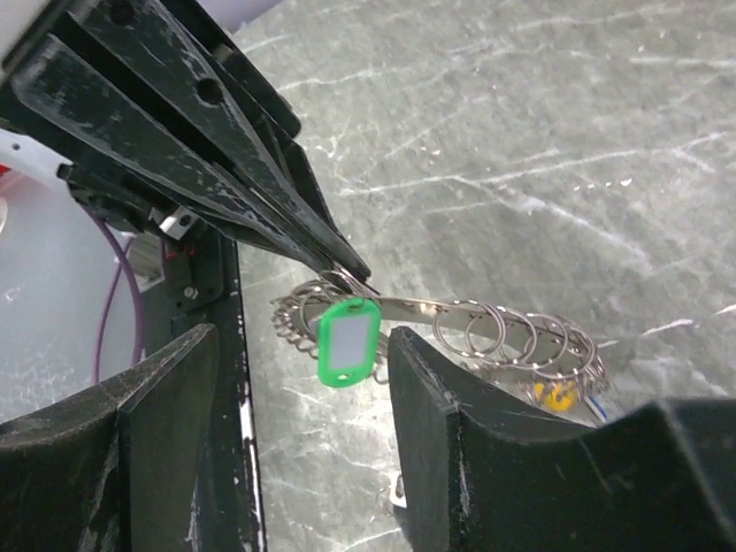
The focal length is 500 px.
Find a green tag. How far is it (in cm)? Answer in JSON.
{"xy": [347, 330], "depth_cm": 17.6}
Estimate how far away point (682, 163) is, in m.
0.33
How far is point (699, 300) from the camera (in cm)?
29.4
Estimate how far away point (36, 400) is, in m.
0.57
